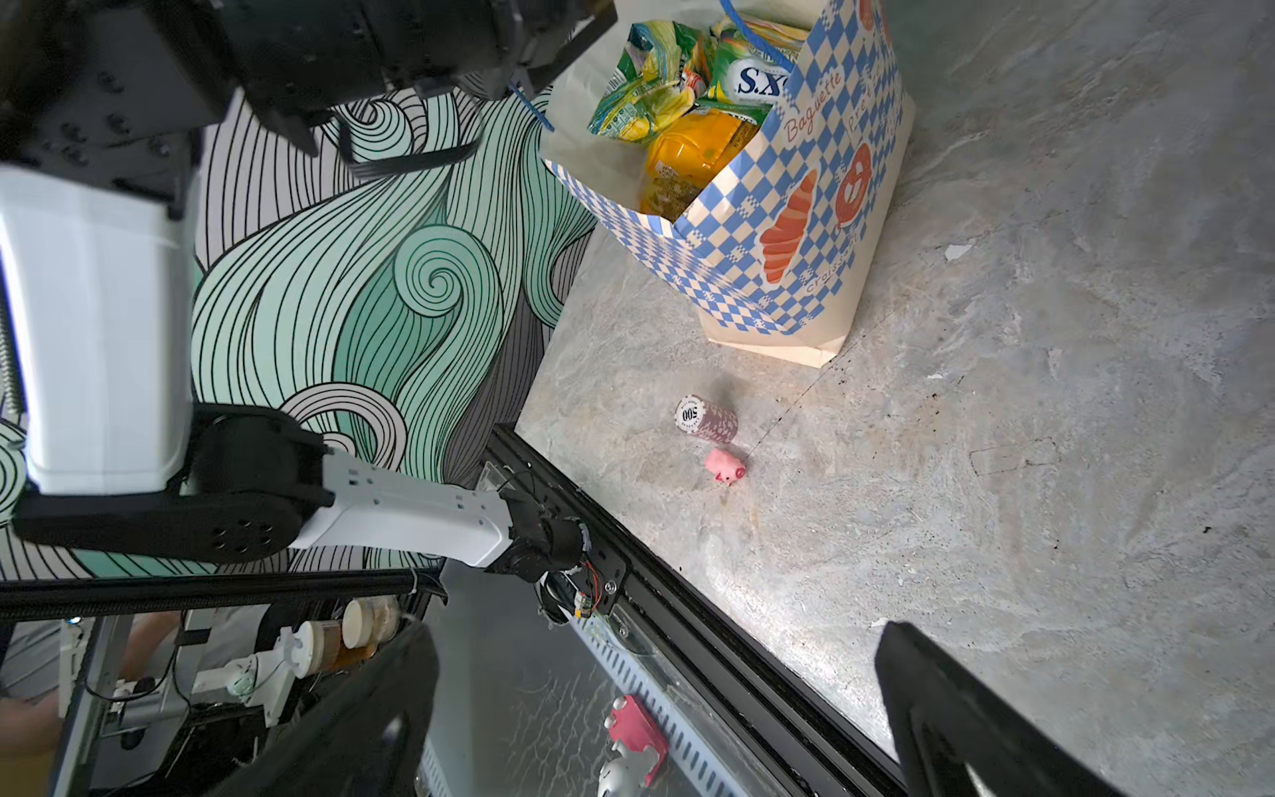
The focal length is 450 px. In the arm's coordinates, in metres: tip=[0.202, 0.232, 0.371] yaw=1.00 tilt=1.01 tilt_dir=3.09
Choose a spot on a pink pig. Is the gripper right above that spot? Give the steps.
Pink pig: at (724, 463)
Going straight down, the gripper lands at: (929, 592)
Error right in the picture ≈ -0.168 m
Error up in the picture ≈ 0.118 m
Picture right, in the arm's axes = (cos(yaw), sin(yaw)) = (cos(1.00), sin(1.00)) = (0.540, 0.841)
Picture up, in the arm's axes = (-sin(yaw), cos(yaw)) = (-0.841, 0.540)
Move = error right × picture right + error up × picture up = -0.168 × (0.540, 0.841) + 0.118 × (-0.841, 0.540) = (-0.190, -0.078) m
Target = tip + move = (0.202, 0.232) + (-0.190, -0.078) = (0.012, 0.154) m
Length of the move = √((-0.190)² + (-0.078)²) = 0.205 m
Lined up (within 0.02 m)? 0.205 ≥ 0.02, so no
